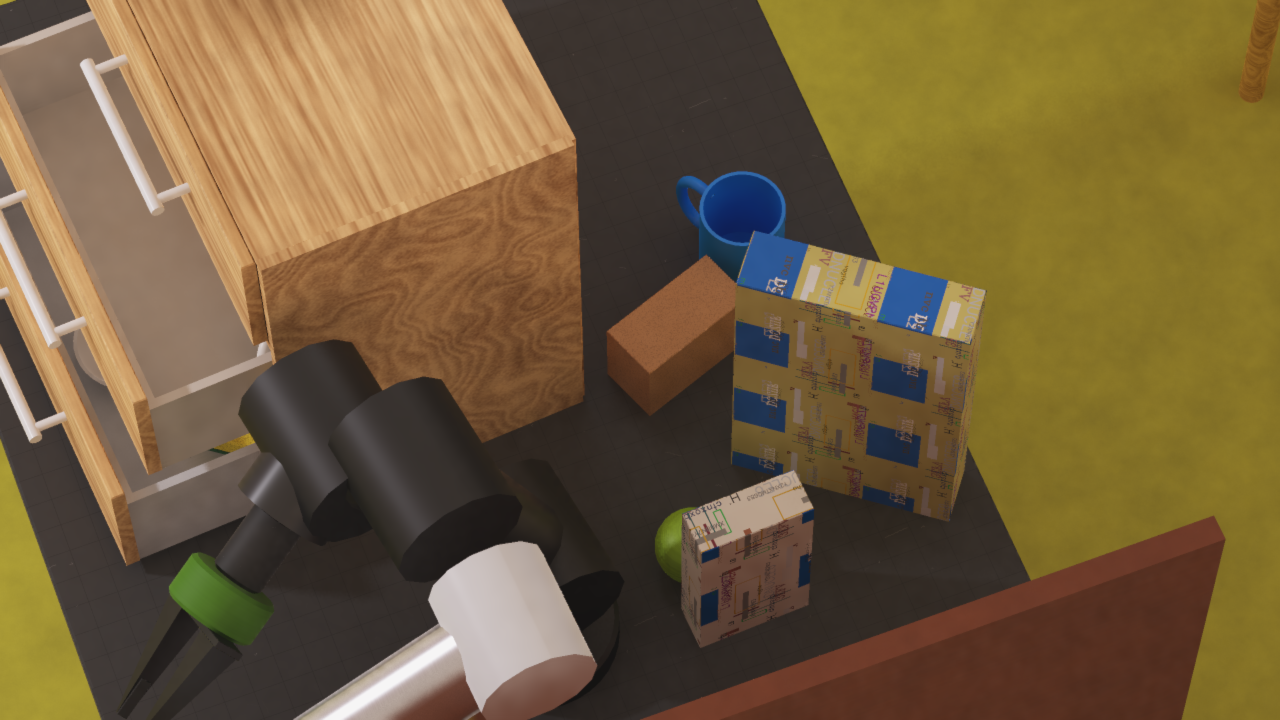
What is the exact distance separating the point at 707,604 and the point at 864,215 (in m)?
1.309

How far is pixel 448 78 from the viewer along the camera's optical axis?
3544mm

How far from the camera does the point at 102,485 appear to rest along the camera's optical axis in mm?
3719

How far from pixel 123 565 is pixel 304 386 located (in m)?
0.424

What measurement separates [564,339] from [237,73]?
395 millimetres

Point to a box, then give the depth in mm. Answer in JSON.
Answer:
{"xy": [746, 558], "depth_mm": 3663}

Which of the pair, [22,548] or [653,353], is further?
[22,548]

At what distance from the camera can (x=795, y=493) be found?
364.4 cm

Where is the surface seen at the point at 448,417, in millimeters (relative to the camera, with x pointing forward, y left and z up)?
(3415, 142, -43)

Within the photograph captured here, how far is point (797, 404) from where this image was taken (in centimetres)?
372.7

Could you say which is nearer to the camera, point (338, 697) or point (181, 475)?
point (338, 697)

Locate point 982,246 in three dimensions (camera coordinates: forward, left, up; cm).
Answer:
(493.5, -36.8, 12.2)

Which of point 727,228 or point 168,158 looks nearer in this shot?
point 168,158

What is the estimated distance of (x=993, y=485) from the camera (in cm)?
479.9

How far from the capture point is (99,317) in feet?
11.864

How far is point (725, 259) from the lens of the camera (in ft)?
12.685

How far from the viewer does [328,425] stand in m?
3.445

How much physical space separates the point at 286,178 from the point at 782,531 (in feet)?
1.619
